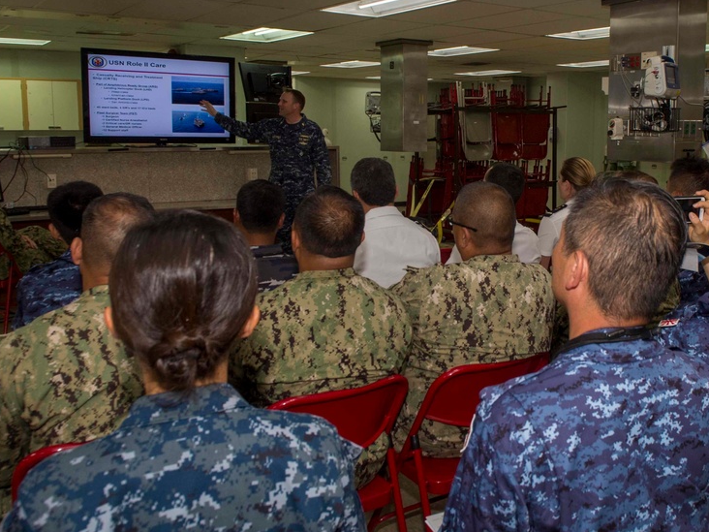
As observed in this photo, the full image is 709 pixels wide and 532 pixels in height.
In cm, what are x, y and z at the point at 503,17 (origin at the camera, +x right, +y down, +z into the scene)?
(133, -222, 652)

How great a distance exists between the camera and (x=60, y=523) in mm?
882

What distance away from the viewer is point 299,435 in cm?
99

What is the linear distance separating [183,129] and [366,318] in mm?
4966

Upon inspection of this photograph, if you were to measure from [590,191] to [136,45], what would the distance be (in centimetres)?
884

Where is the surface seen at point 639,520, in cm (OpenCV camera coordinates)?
(44, 39, 109)

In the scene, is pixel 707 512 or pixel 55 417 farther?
pixel 55 417

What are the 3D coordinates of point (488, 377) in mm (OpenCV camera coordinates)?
(391, 325, 2114)

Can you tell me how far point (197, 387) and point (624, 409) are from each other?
62 cm

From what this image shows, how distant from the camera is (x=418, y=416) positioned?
211 cm

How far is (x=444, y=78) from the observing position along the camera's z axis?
13.6 m

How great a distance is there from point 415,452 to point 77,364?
0.98 metres

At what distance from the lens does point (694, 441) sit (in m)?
1.11

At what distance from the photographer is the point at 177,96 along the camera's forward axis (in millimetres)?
6471

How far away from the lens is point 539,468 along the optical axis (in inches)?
40.9

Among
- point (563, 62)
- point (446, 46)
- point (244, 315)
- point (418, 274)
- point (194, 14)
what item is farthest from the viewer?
point (563, 62)

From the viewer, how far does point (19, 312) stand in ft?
9.25

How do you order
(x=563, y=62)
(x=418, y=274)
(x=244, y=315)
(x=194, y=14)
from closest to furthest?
(x=244, y=315)
(x=418, y=274)
(x=194, y=14)
(x=563, y=62)

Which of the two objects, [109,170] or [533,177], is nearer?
[109,170]

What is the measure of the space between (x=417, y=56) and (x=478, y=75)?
213 inches

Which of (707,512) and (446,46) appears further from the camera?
(446,46)

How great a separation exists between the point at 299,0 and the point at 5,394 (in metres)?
4.86

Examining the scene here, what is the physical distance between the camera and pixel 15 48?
10084 millimetres
